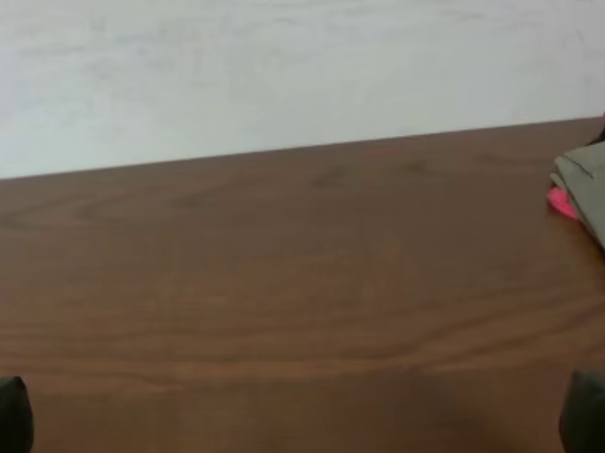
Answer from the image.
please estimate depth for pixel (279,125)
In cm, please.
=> 59.9 cm.
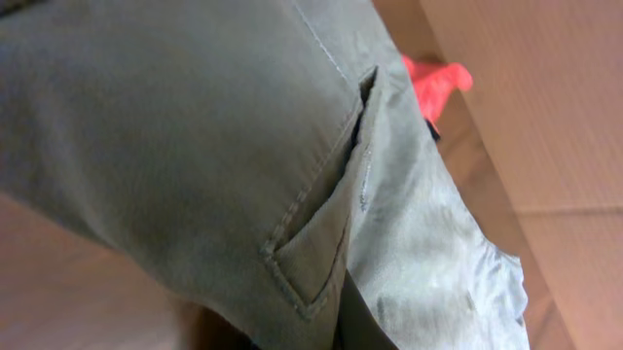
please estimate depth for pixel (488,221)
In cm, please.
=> 35.7 cm.
